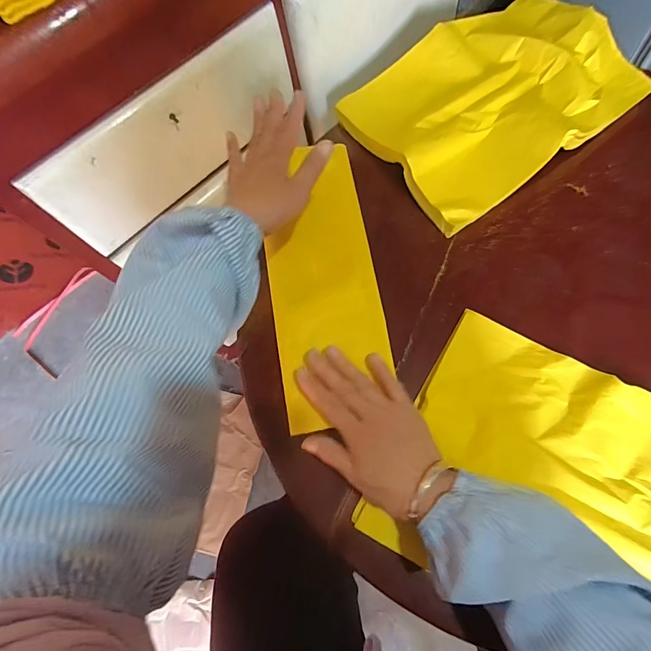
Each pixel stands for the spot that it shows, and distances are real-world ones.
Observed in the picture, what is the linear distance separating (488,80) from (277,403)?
1.667ft

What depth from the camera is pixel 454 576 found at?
0.839 ft

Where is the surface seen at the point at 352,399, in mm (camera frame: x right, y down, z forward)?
(27, 74, 358)

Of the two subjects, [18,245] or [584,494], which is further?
[18,245]

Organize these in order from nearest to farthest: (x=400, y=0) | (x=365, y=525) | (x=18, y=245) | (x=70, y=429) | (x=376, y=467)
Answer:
(x=70, y=429) < (x=376, y=467) < (x=365, y=525) < (x=400, y=0) < (x=18, y=245)

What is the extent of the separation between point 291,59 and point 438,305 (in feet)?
1.228

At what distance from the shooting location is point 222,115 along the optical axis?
487mm

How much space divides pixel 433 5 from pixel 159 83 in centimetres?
46.3

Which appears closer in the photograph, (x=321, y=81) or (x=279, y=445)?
(x=279, y=445)

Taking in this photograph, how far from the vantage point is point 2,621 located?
0.156m

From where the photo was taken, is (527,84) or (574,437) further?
(527,84)

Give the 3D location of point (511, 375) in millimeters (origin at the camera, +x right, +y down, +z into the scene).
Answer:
(203, 56, 389)

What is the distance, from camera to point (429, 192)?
1.511ft

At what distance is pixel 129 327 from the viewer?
289 mm

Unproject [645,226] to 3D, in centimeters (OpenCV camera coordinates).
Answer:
(39.8, -12.0, 44.7)

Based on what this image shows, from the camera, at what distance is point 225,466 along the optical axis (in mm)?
882

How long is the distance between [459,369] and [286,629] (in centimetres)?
33.2

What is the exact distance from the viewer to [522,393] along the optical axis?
1.255 feet

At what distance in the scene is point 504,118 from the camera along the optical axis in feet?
1.598

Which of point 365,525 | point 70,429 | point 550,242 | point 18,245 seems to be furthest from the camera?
point 18,245

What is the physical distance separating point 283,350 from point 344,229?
0.525 ft

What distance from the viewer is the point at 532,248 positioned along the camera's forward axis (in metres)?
0.455

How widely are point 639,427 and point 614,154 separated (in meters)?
0.358
